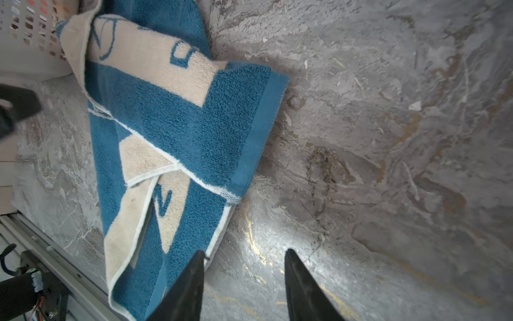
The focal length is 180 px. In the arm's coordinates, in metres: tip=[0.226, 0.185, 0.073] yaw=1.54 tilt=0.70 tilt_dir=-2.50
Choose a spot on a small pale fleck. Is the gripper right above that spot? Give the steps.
Small pale fleck: at (415, 107)
Spot straight below the gripper: (277, 226)
Offset right in the image ≈ 0.091 m
Offset up in the image ≈ 0.080 m
Image right, in the arm's axes = (cos(yaw), sin(yaw)) = (cos(1.54), sin(1.54)) = (0.031, 1.000)
Image up, in the arm's axes = (-sin(yaw), cos(yaw)) = (-1.000, 0.031)
Move = offset right × image right + offset up × image up = 0.091 × (0.031, 1.000) + 0.080 × (-1.000, 0.031) = (-0.077, 0.093) m
New position = tip + move = (0.226, 0.185) + (-0.077, 0.093) = (0.149, 0.278) m
Length of the move = √((-0.077)² + 0.093²) = 0.121 m
Lined up (within 0.02 m)? 0.121 ≥ 0.02, so no
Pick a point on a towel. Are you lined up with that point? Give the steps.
Towel: at (182, 111)
Spot straight below the gripper: (277, 226)
Offset right in the image ≈ -0.058 m
Offset up in the image ≈ 0.085 m
Image right, in the arm's axes = (cos(yaw), sin(yaw)) = (cos(1.54), sin(1.54)) = (0.031, 1.000)
Image up, in the arm's axes = (-sin(yaw), cos(yaw)) = (-1.000, 0.031)
Move = offset right × image right + offset up × image up = -0.058 × (0.031, 1.000) + 0.085 × (-1.000, 0.031) = (-0.087, -0.055) m
New position = tip + move = (0.226, 0.185) + (-0.087, -0.055) = (0.139, 0.130) m
Length of the move = √((-0.087)² + (-0.055)²) = 0.103 m
Lined up (within 0.02 m)? 0.103 ≥ 0.02, so no
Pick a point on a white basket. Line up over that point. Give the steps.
White basket: at (32, 57)
Spot straight below the gripper: (277, 226)
Offset right in the image ≈ -0.351 m
Offset up in the image ≈ 0.201 m
Image right, in the arm's axes = (cos(yaw), sin(yaw)) = (cos(1.54), sin(1.54)) = (0.031, 1.000)
Image up, in the arm's axes = (-sin(yaw), cos(yaw)) = (-1.000, 0.031)
Move = offset right × image right + offset up × image up = -0.351 × (0.031, 1.000) + 0.201 × (-1.000, 0.031) = (-0.212, -0.345) m
New position = tip + move = (0.226, 0.185) + (-0.212, -0.345) = (0.014, -0.160) m
Length of the move = √((-0.212)² + (-0.345)²) = 0.405 m
Lined up before the move (within 0.02 m)? 0.405 ≥ 0.02, so no
